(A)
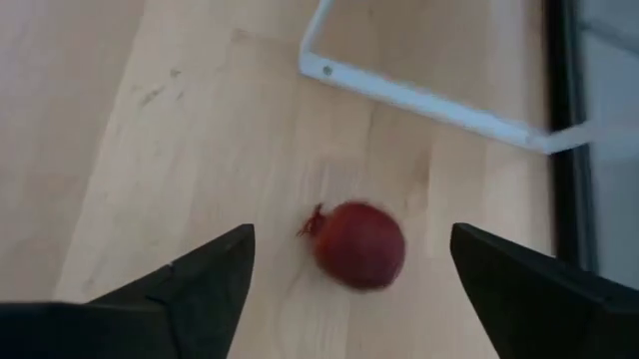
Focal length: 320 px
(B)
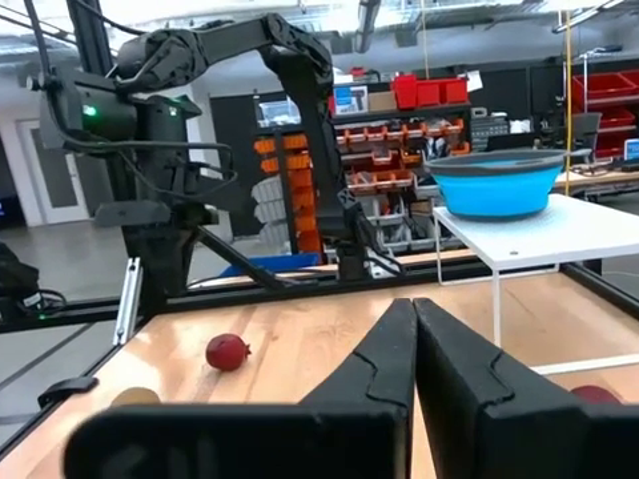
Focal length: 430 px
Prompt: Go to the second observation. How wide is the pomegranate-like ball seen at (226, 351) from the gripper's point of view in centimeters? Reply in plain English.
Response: The width across the pomegranate-like ball seen at (226, 351) works out to 4.8 centimetres.

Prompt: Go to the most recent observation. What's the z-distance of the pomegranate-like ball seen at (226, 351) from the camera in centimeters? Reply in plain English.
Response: The distance between the lens and the pomegranate-like ball seen at (226, 351) is 53.0 centimetres.

